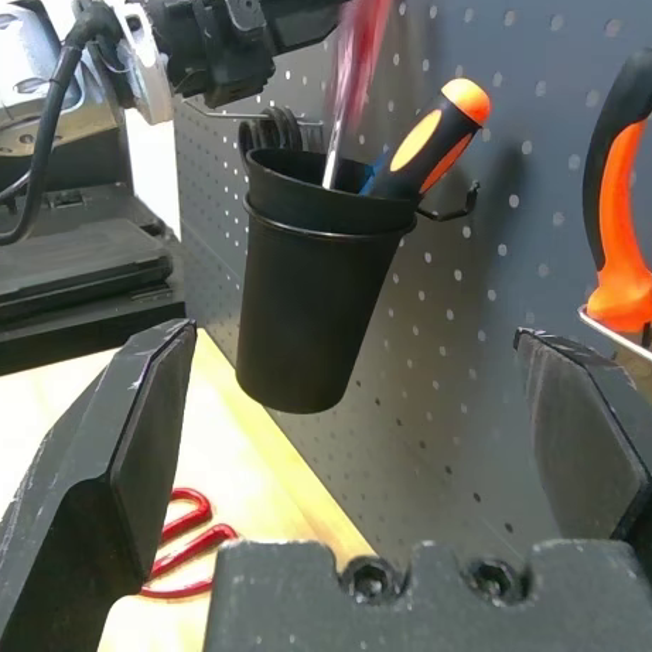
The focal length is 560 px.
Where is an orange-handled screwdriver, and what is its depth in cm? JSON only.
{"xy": [450, 120], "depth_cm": 22.6}
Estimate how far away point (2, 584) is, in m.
0.064
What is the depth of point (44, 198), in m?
1.384
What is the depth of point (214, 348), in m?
0.684
